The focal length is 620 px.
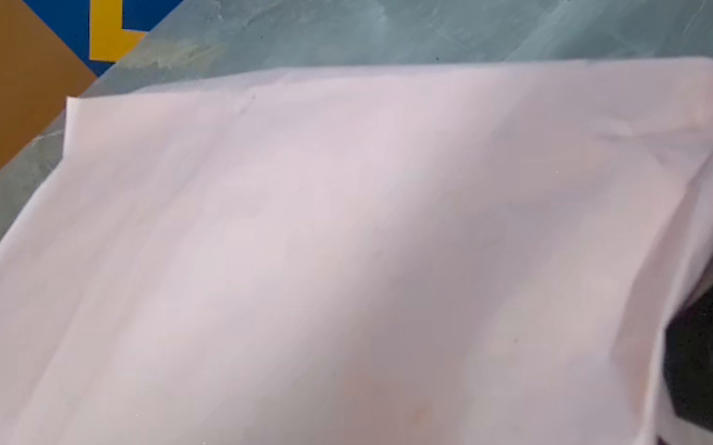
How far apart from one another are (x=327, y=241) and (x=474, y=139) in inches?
1.64

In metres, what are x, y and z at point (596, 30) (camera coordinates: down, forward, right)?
(-0.072, 0.248, 0.098)

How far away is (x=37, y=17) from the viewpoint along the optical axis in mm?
418

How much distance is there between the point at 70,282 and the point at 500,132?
0.126 meters

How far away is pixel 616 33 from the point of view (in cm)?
24.2

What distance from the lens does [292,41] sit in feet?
1.139

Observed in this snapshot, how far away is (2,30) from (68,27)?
0.035m

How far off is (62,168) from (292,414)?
139 millimetres

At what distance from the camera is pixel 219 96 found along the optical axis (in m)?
0.206

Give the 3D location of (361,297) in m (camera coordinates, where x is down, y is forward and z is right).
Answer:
(0.016, 0.136, 0.002)

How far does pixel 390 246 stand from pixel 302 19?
240 millimetres

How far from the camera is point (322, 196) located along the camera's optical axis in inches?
6.31

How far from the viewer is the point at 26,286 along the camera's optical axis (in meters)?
0.195

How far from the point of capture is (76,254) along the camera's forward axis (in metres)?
0.194

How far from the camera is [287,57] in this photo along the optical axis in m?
0.340

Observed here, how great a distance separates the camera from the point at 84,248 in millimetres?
194

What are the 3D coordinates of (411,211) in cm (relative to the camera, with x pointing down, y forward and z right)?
(-0.2, 14.4, 1.3)
